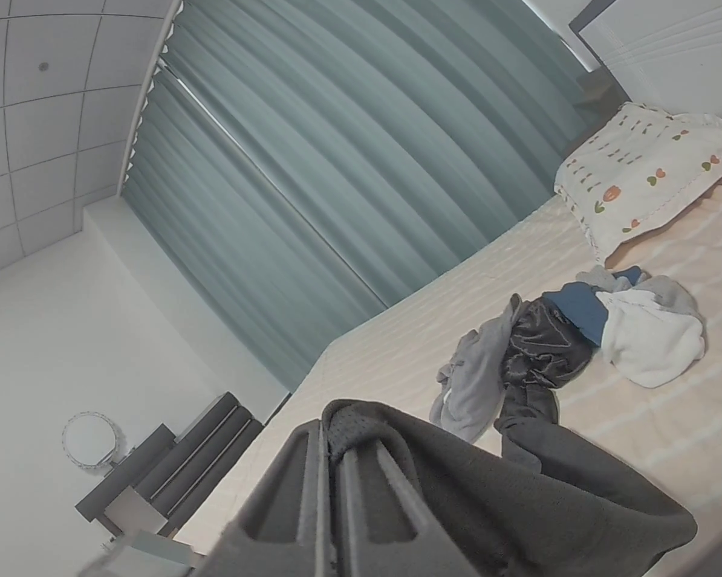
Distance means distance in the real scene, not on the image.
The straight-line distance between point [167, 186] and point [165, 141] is 0.42 m.
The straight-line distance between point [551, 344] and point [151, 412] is 3.12 m.
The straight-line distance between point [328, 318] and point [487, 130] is 1.64 m.
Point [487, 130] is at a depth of 1.36 m.
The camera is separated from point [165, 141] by 2.11 m.
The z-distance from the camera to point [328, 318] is 2.36 m.
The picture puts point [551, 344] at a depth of 0.50 m.
